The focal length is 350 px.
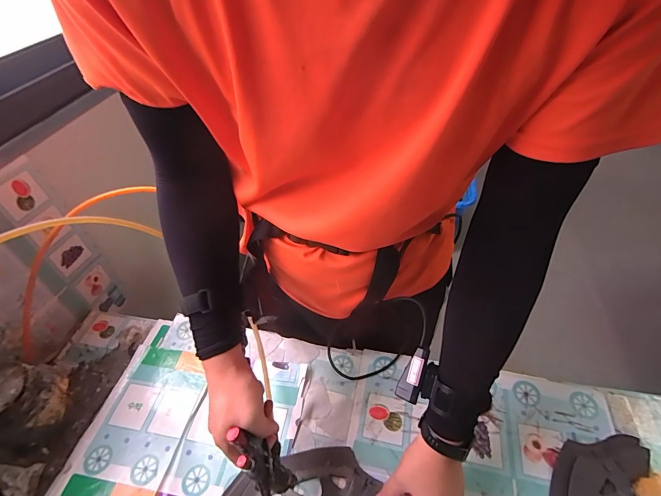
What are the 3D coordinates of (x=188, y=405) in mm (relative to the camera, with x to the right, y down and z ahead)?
(-233, 259, 576)

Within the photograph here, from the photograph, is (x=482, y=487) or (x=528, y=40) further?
(x=482, y=487)

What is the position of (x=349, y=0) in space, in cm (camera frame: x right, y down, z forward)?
(1.2, -14.9, 20.5)

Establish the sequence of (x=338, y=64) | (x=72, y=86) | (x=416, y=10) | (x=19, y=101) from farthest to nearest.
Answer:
1. (x=72, y=86)
2. (x=19, y=101)
3. (x=338, y=64)
4. (x=416, y=10)

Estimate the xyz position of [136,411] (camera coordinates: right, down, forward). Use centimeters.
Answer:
(-32.0, 27.0, 58.1)

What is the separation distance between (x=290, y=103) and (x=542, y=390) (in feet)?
1.913

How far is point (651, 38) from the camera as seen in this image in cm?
21.3

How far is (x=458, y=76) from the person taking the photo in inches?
9.03

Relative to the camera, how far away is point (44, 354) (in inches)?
25.64

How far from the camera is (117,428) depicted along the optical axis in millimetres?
562

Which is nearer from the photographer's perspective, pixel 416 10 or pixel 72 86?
pixel 416 10

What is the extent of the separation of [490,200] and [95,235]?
2.457 ft

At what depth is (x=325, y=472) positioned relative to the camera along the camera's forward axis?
497mm

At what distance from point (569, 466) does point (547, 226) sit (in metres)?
0.369

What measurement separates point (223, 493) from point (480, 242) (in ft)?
1.577

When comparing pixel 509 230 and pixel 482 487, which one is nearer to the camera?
pixel 509 230

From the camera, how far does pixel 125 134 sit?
731 millimetres

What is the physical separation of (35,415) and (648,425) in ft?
3.018

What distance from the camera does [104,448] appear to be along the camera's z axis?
54.4 centimetres

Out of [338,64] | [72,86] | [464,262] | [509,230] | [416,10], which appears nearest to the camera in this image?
[416,10]

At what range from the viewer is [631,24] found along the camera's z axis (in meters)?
0.207

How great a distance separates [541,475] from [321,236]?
46.0 centimetres

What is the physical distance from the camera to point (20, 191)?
0.582 metres
